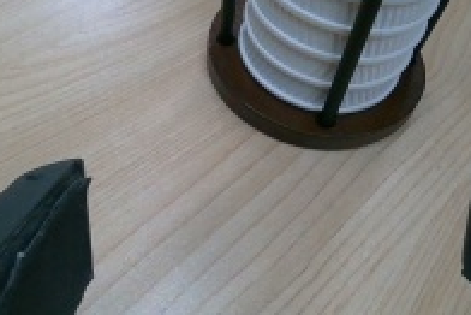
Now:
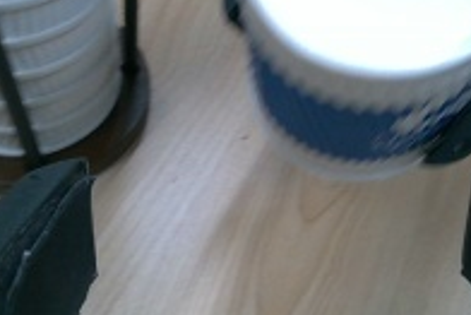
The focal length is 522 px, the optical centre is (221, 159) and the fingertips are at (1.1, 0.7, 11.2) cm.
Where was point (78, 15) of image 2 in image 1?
out of view
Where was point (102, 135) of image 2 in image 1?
[385, 109]
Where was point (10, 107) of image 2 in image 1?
[342, 61]
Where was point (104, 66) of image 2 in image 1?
[414, 43]
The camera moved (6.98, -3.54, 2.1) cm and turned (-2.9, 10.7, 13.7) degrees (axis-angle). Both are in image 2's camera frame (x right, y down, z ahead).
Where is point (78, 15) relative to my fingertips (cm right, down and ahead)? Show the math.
Match in image 1: out of view, so can't triangulate
Depth: about 16.9 cm
Right of the camera = (x - centre x) * depth / focal length = (78 - 221) * 16.9 / 522 = -4.6 cm
Down from the camera = (y - centre y) * depth / focal length = (15 - 159) * 16.9 / 522 = -4.7 cm
Offset = (right, down, depth) - fingertips = (-4.6, -4.7, 16.9) - (1.1, 0.7, 11.2) = (-5.7, -5.4, 5.7) cm
Between the fingers? no
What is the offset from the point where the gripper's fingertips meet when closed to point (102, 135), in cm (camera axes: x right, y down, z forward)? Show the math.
Match in image 1: (385, 109)
Lens distortion: small
Corrected for the turn = (385, 109) rotated by (2.9, -10.7, -13.7) degrees = (266, 60)
Parallax in x = 266 - 102 = 164 px
Pixels from centre = 266 - 221 = 45 px
Depth = (focal length * move right - pixels from centre * move ahead) / parallax = (522 * 6.98 - 45 * 2.1) / 164 = (3643.56 - 94.5) / 164 = 3549.06 / 164 = 21.6 cm
Right of the camera = (x - centre x) * depth / focal length = (102 - 221) * 21.6 / 522 = -4.9 cm
Down from the camera = (y - centre y) * depth / focal length = (135 - 159) * 21.6 / 522 = -1.0 cm
Offset = (right, down, depth) - fingertips = (-4.9, -1.0, 21.6) - (1.1, 0.7, 11.2) = (-6.0, -1.7, 10.4) cm
Between the fingers? no
